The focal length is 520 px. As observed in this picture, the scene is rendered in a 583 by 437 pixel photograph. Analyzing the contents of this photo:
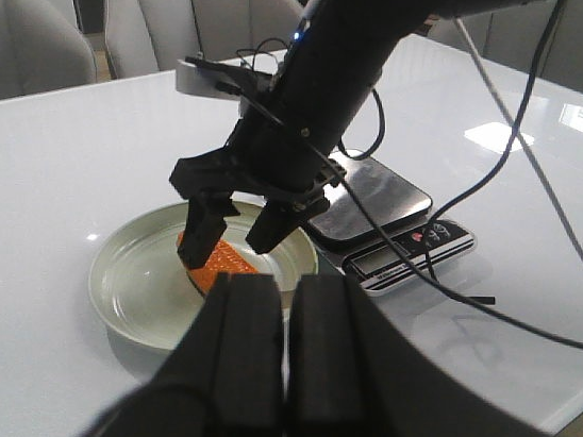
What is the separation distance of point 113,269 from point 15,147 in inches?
12.96

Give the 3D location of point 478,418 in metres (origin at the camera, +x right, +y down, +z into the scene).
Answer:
(0.023, 0.025, 0.067)

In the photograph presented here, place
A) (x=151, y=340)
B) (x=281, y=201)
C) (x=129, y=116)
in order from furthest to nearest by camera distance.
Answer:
(x=129, y=116) > (x=151, y=340) > (x=281, y=201)

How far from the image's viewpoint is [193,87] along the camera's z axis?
1.180 ft

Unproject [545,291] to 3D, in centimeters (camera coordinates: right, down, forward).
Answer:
(23.1, 6.6, 48.5)

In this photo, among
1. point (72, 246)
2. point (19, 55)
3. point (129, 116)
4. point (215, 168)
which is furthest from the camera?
point (19, 55)

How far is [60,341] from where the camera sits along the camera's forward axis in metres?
0.42

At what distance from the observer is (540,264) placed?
1.695ft

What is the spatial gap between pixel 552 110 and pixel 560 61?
34.4 centimetres

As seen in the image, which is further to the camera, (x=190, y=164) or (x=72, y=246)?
(x=72, y=246)

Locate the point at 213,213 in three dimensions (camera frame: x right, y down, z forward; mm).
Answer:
(-55, -4, 365)

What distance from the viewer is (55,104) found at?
793mm

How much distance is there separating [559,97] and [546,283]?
48.6cm

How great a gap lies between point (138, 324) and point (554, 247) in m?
0.41

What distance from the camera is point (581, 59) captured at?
104.2 centimetres

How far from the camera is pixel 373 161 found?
0.60m

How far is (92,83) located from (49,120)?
0.30m

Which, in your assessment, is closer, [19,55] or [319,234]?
[319,234]

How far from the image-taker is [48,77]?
1.00 meters

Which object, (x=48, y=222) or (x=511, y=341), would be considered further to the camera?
(x=48, y=222)

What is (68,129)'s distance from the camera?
2.391ft

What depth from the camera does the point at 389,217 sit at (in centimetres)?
51.0

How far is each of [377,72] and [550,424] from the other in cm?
27.2
